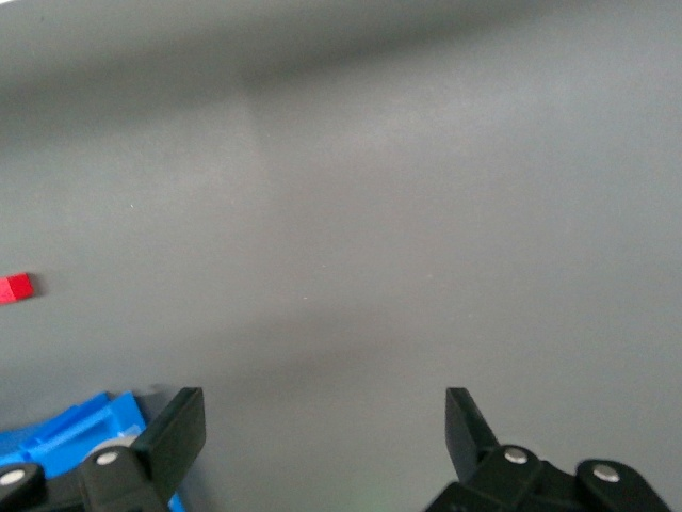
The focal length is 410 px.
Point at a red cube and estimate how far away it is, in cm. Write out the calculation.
Location: (15, 287)
Endpoints: (12, 275), (18, 301)
Apparent size = √((18 − 12)² + (301 − 275)²) = 27 px
Real size ≈ 4.1 cm
Depth = focal length × real size / apparent size = 410 × 4.1 / 27 = 62.3 cm
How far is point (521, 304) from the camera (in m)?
0.614
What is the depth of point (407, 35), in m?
0.559
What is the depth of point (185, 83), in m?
0.580
